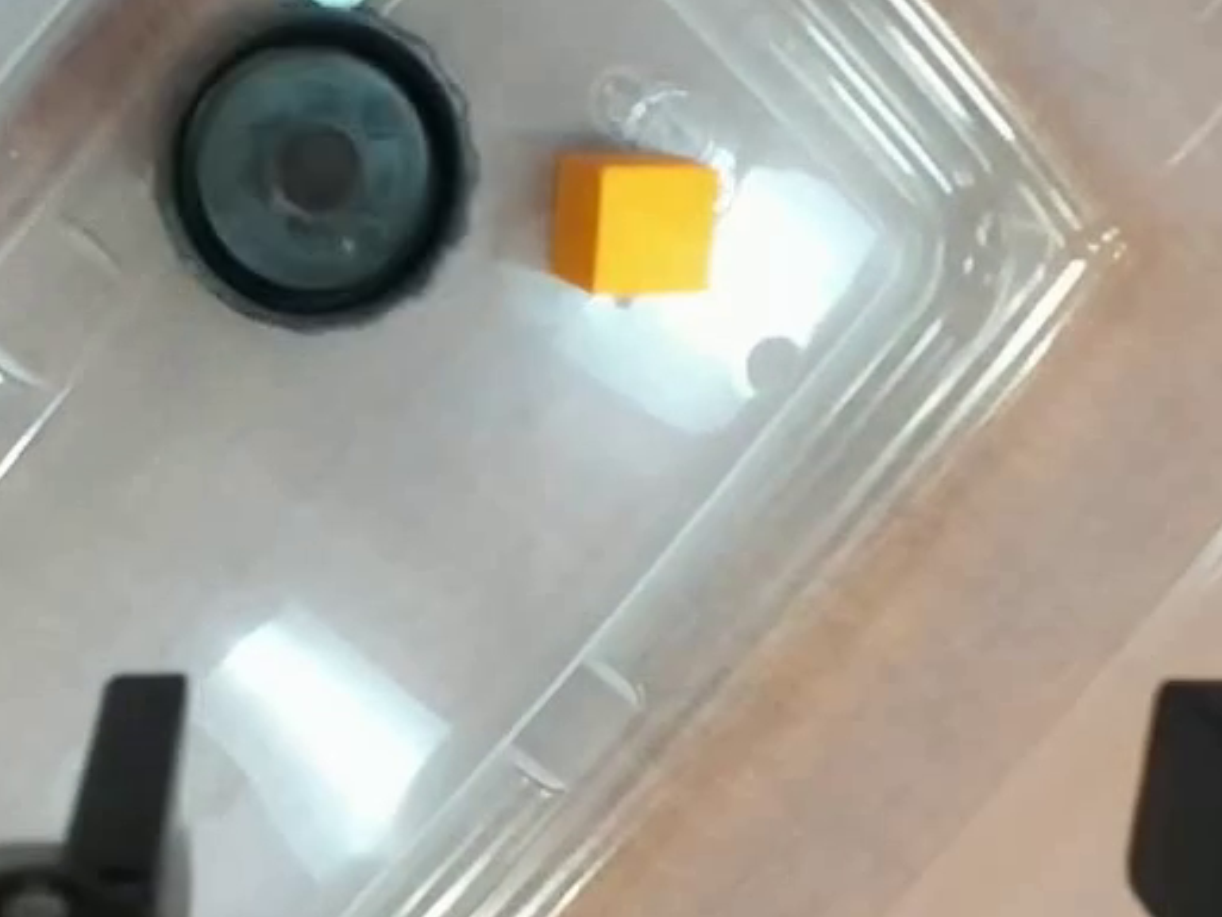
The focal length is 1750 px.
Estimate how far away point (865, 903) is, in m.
0.350
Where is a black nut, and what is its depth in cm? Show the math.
Location: (363, 236)
Endpoints: (222, 51), (413, 289)
Apparent size = sqrt((413 - 222)^2 + (289 - 51)^2) = 305 px
Actual size: about 5.8 cm
Distance from the camera = focal length * actual size / apparent size = 1750 * 5.8 / 305 = 33.3 cm
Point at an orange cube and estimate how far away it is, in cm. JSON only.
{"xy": [637, 229], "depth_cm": 34.1}
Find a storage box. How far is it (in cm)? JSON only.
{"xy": [160, 549], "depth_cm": 36.8}
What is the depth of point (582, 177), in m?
0.344
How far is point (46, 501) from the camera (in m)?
0.360
